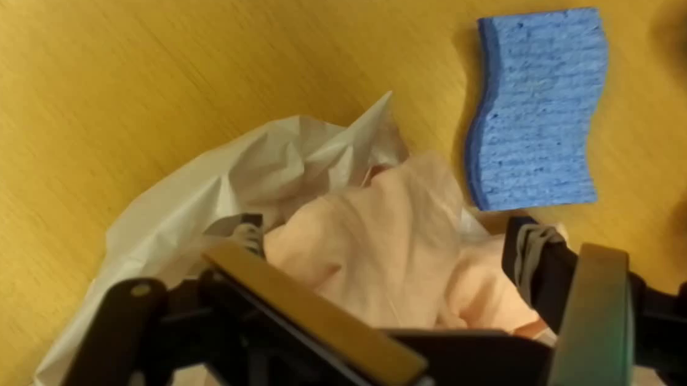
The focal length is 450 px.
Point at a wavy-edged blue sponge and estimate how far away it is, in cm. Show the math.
Location: (546, 47)
Endpoints: (528, 206), (544, 13)
Apparent size = √((544 − 528)² + (206 − 13)²) = 194 px
Actual size ≈ 10.7 cm
Depth = focal length × actual size / apparent size = 450 × 10.7 / 194 = 24.8 cm
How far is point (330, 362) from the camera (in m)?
0.079
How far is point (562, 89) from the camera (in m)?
0.252
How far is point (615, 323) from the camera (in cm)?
8.4
